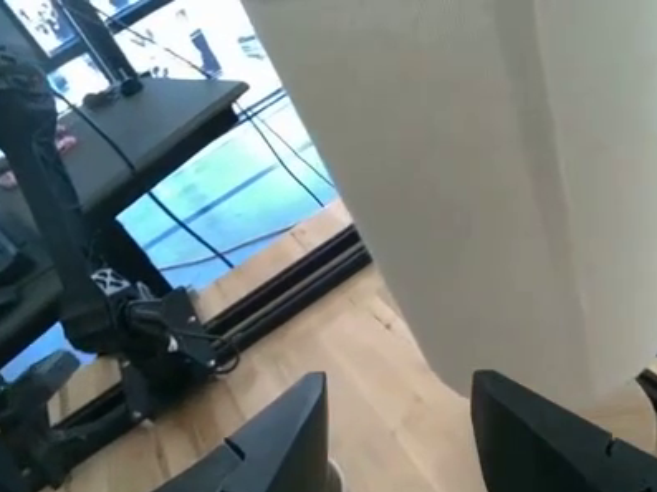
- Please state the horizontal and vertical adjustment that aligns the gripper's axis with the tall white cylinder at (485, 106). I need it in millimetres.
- It's 29 millimetres to the right and 53 millimetres up in the gripper's frame.
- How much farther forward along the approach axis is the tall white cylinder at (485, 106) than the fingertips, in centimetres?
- It's 8.1 centimetres.
